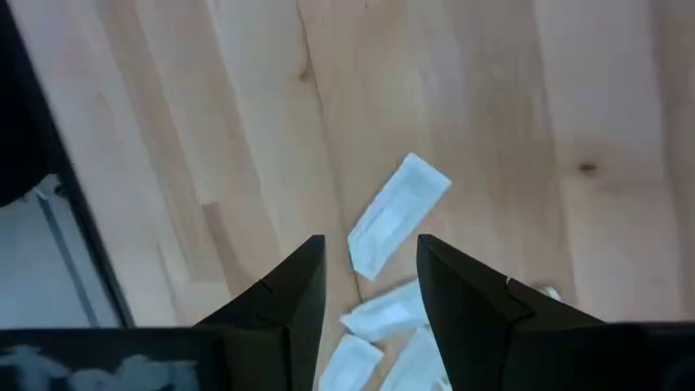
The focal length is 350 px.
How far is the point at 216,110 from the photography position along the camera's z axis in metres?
0.179

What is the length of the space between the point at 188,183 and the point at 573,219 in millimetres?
188

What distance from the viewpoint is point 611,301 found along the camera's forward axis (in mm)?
136

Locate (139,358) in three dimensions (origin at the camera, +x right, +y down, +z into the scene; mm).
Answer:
(-21, 16, 35)

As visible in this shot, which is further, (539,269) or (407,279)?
(407,279)

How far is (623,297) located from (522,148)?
7.0cm

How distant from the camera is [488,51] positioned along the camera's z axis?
5.11 inches

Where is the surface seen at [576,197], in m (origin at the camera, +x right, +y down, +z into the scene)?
(0.087, 0.000, 0.132)

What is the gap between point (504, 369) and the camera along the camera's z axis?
6.0 cm

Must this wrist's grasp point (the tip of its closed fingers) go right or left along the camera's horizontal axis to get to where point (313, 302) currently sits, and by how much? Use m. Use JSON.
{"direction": "left", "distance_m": 0.018}

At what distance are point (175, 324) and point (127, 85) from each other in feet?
0.501

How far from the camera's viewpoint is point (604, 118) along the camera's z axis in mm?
122

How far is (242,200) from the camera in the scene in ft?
0.616

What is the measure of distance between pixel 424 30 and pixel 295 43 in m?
0.056

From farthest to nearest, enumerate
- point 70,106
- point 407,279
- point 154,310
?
point 154,310, point 70,106, point 407,279

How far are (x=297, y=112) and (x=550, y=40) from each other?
4.09 inches

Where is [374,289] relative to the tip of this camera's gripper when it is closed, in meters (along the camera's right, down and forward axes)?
(0.003, 0.027, 0.064)

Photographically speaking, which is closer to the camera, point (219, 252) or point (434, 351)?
point (434, 351)

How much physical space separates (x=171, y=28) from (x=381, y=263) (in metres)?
0.157

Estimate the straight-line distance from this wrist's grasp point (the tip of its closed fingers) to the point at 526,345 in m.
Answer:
0.058

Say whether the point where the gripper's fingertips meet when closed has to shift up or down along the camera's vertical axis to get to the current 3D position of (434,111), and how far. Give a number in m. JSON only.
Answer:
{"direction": "up", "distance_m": 0.053}

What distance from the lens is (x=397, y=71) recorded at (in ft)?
0.469

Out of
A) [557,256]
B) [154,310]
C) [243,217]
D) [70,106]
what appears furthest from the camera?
[154,310]

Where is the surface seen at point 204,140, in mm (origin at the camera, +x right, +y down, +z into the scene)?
(-75, -29, 186)

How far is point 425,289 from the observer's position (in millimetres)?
97

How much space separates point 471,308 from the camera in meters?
0.071

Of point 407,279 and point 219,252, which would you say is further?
point 219,252
